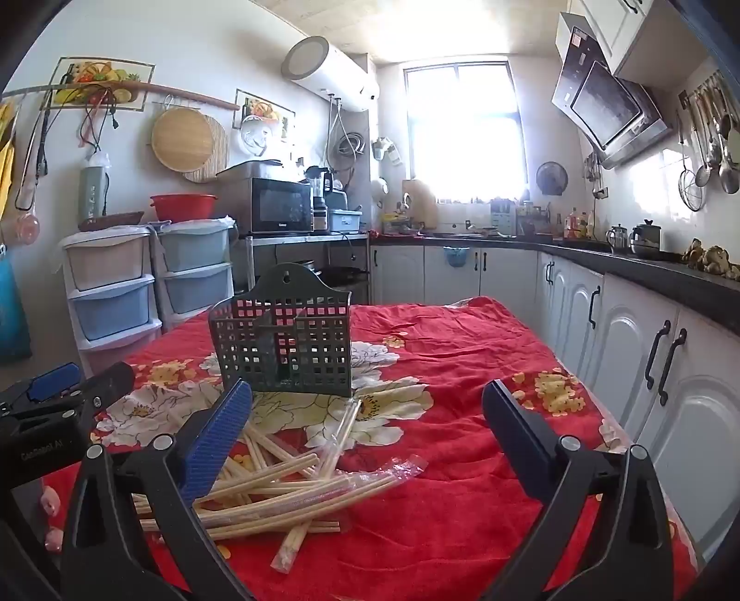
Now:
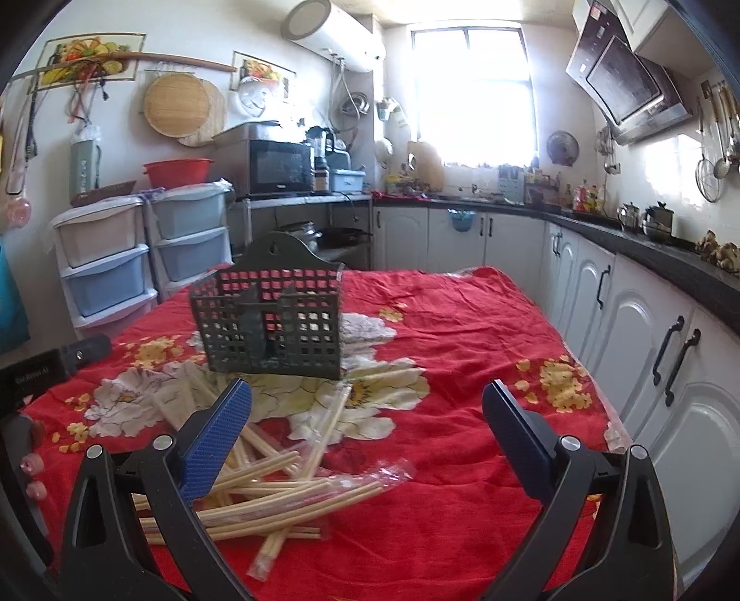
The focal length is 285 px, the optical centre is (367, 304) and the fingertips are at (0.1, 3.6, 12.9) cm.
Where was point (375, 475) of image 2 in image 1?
[389, 470]
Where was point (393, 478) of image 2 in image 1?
[407, 472]
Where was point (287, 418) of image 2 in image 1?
[303, 429]
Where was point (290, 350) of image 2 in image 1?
[304, 369]
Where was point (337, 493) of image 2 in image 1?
[355, 488]
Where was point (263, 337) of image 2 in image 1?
[275, 361]
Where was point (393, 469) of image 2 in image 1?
[406, 465]
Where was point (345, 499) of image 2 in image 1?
[362, 492]
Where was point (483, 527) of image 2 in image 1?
[492, 513]
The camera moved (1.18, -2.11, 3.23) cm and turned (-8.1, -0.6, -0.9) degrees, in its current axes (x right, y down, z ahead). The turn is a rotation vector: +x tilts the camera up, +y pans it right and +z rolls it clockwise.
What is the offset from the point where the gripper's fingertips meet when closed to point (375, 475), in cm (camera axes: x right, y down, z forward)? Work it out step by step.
In image 1: (389, 470)
Lens distortion: noticeable, but triangulation still works here
Corrected for the turn = (389, 470) rotated by (8.1, 0.6, 0.9) degrees = (388, 420)
Parallax in y = 420 − 475 = -55 px
Pixels from centre = 420 − 304 = 116 px
Depth = (focal length × move down − pixels from centre × move ahead) / parallax = (285 × (-2.11) − 116 × 3.23) / (-55) = (-601.35 − 374.68) / (-55) = -976.03 / (-55) = 17.7 cm
Right of the camera ≈ 0.6 cm
Down from the camera ≈ 12.2 cm
From the fingertips = (right, down, depth) − fingertips = (0.6, 12.2, 17.7) − (0.1, 3.6, 12.9) = (0.5, 8.6, 4.8) cm
Is that point where the fingertips would close? no
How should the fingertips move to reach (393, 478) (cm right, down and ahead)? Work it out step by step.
In image 1: (407, 472)
Lens distortion: noticeable, but triangulation still works here
Corrected for the turn = (407, 472) rotated by (8.1, 0.6, 0.9) degrees = (405, 422)
Parallax in y = 422 − 478 = -56 px
Pixels from centre = 422 − 304 = 118 px
Depth = (focal length × move down − pixels from centre × move ahead) / parallax = (285 × (-2.11) − 118 × 3.23) / (-56) = (-601.35 − 381.14) / (-56) = -982.49 / (-56) = 17.5 cm
Right of the camera ≈ 1.9 cm
Down from the camera ≈ 12.5 cm
From the fingertips = (right, down, depth) − fingertips = (1.9, 12.5, 17.5) − (0.1, 3.6, 12.9) = (1.8, 8.9, 4.6) cm
Is that point where the fingertips would close? no
